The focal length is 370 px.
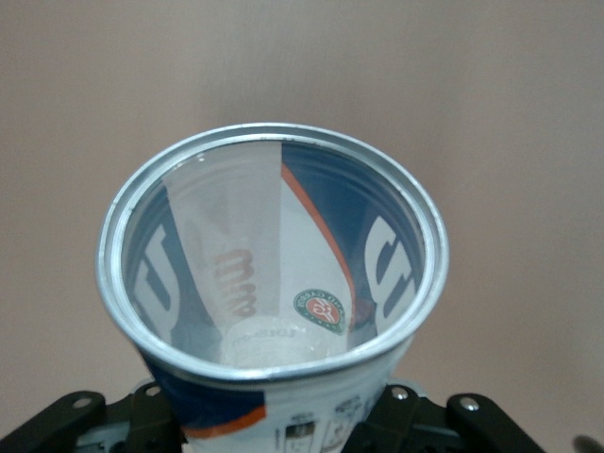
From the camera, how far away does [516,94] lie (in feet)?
1.101

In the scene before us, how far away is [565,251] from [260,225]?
1.132ft

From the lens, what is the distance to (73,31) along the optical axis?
11.02 inches

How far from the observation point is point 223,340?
157 mm

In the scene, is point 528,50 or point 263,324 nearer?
point 263,324

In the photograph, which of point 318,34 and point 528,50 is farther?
point 528,50

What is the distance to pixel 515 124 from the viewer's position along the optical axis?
1.104 ft

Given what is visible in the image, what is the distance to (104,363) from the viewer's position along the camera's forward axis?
0.291 meters

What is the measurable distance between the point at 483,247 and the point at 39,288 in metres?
0.377

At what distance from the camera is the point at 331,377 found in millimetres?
66

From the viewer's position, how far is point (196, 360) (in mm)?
66

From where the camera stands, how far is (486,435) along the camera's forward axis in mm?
93

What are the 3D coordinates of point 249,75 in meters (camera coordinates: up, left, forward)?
(0.128, 0.046, 0.300)

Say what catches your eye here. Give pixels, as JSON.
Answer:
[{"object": "clear plastic ball can", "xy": [269, 301]}]

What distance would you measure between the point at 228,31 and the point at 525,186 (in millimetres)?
298

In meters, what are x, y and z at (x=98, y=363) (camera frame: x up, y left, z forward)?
(-0.107, 0.165, 0.291)

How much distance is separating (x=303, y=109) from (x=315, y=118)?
0.041 feet

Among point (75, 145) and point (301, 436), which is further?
point (75, 145)
